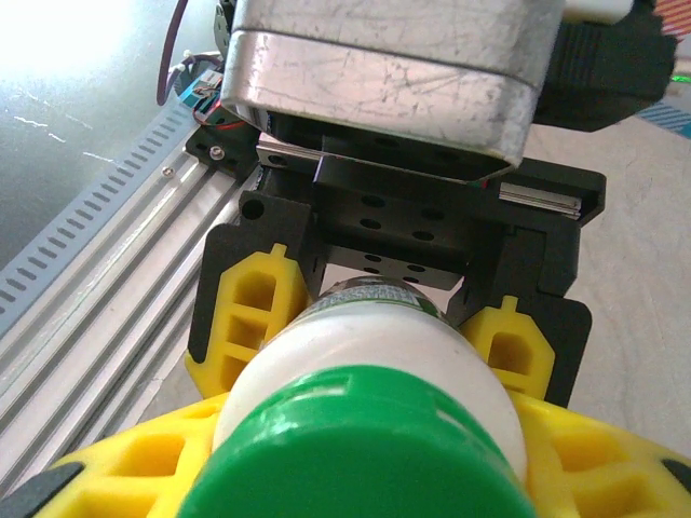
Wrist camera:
Q1. Find the depth of the green cap at (x=356, y=454). I need it in centimetres.
A1. 4.4 centimeters

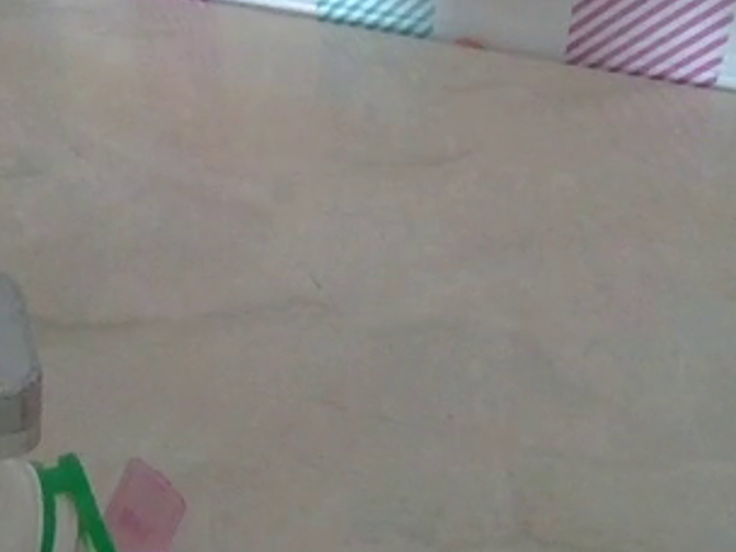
Q2. Find the depth of the surface at (x=291, y=265). I need it in centimetres.
A2. 46.2 centimeters

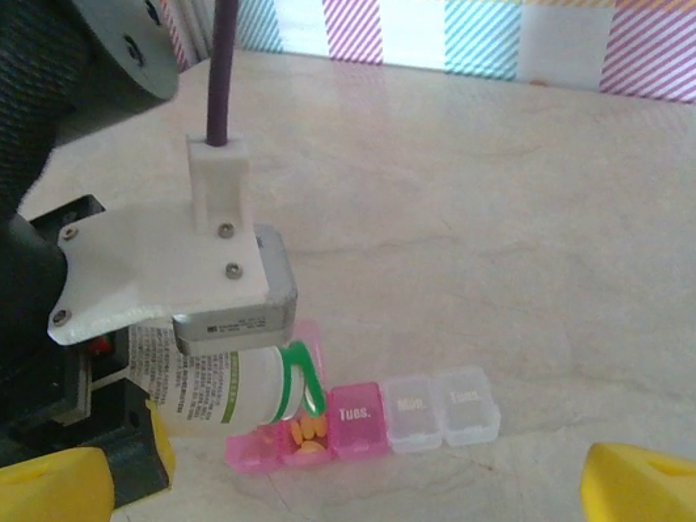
Q3. Find the depth of the surface at (x=178, y=139). I need it in centimetres.
A3. 59.7 centimeters

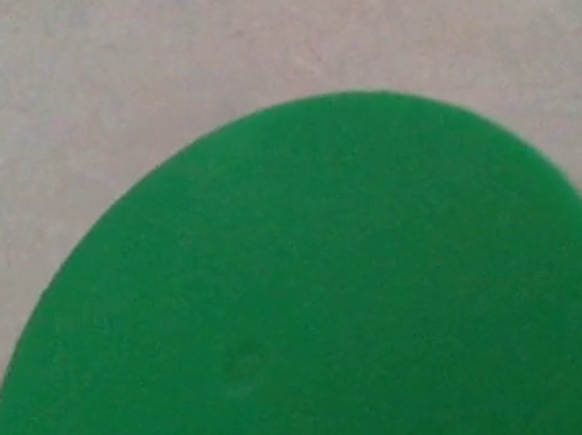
Q4. Find the depth of the surface at (x=14, y=67). I need it in centimetres.
A4. 23.0 centimeters

